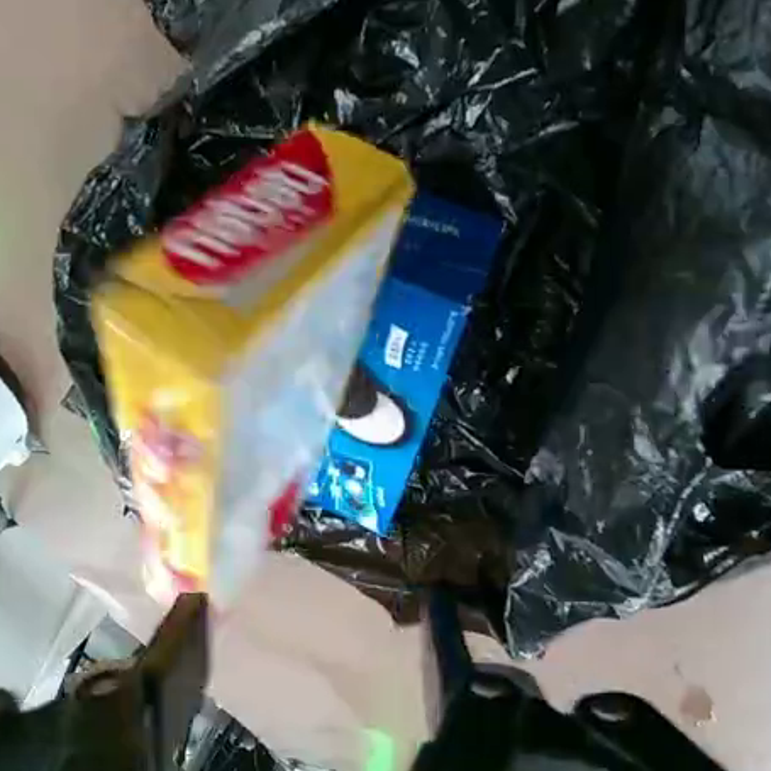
<question>How far do the arm's fingertips sit from the yellow packet @ (232, 334)? A rough figure will do.</question>
<answer>7 cm.</answer>
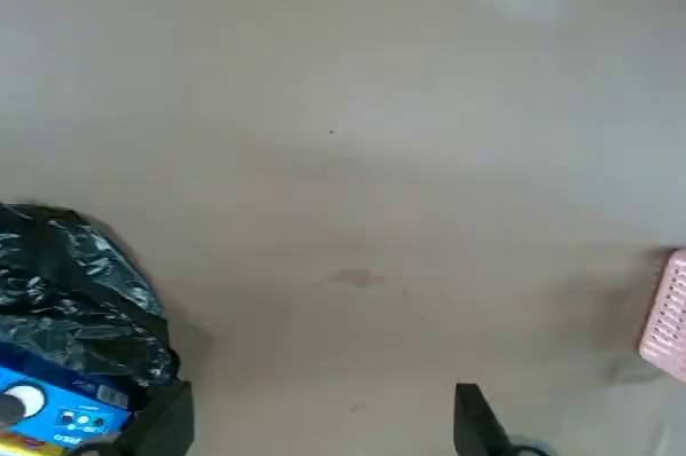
<question>How far do the arm's fingertips sit from the bag @ (64, 297)? A rough figure will do.</question>
<answer>34 cm.</answer>
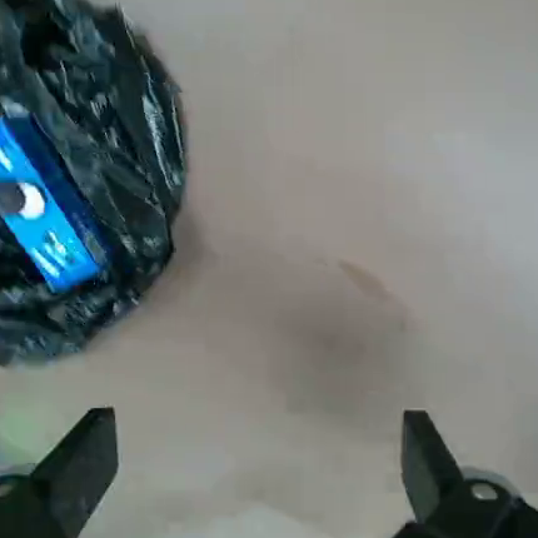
<question>How far do the arm's fingertips sit from the bag @ (129, 114)? A rough figure will do.</question>
<answer>36 cm.</answer>
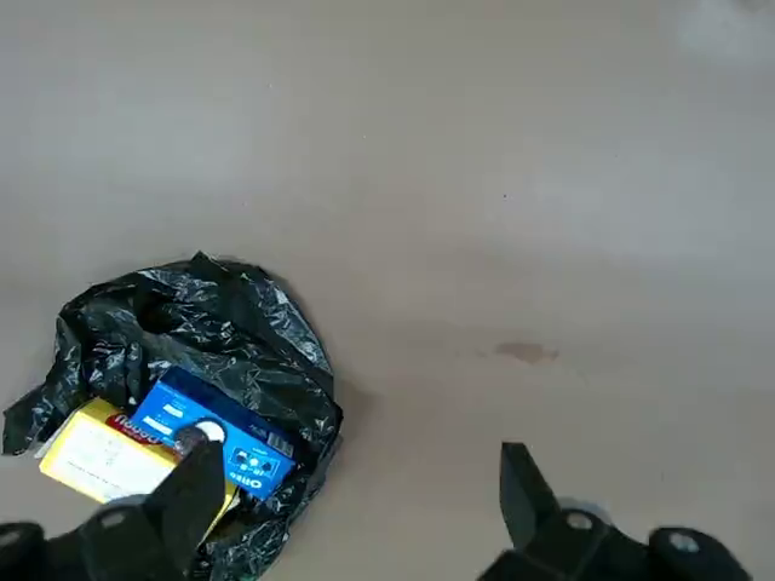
<question>How far do the arm's fingertips sit from the bag @ (236, 333)? A rough figure will do.</question>
<answer>34 cm.</answer>
